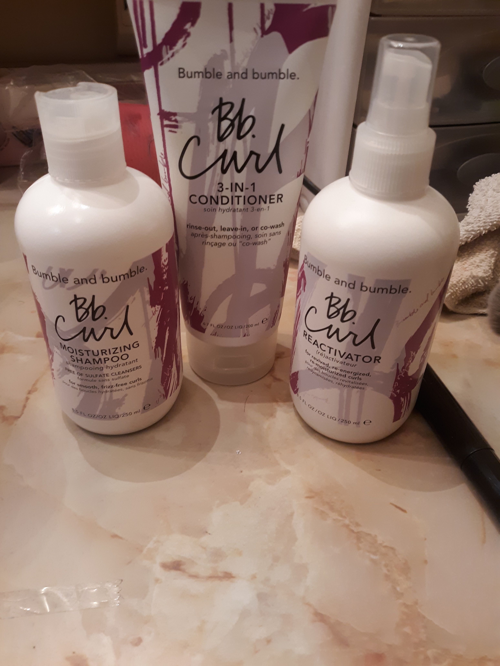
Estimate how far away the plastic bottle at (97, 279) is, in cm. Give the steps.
Endpoints: (60, 89), (146, 427)
Real span ≈ 15.1 cm
Span in pixels = √((146 - 60)² + (427 - 89)²) = 349 px
Focal length ≈ 540 px
Distance = focal length × real span / span in pixels = 540 × 15.1 / 349 = 23.4 cm
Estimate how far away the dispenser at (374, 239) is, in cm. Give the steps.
Endpoints: (400, 35), (359, 442)
Real span ≈ 17.1 cm
Span in pixels = √((400 - 359)² + (442 - 35)²) = 409 px
Distance = focal length × real span / span in pixels = 540 × 17.1 / 409 = 22.6 cm
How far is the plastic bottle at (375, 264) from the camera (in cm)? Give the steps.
Endpoints: (395, 35), (362, 442)
Real span ≈ 17.1 cm
Span in pixels = √((395 - 362)² + (442 - 35)²) = 408 px
Distance = focal length × real span / span in pixels = 540 × 17.1 / 408 = 22.6 cm
